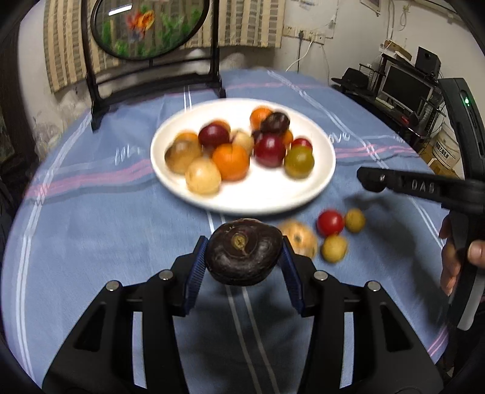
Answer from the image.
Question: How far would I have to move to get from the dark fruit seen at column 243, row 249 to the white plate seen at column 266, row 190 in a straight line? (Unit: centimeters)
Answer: 12.3 cm

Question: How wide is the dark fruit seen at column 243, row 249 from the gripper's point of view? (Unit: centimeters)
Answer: 4.1 cm

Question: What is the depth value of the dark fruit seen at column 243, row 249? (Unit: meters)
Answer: 0.101 m

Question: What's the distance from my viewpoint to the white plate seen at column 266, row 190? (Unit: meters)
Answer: 0.216 m

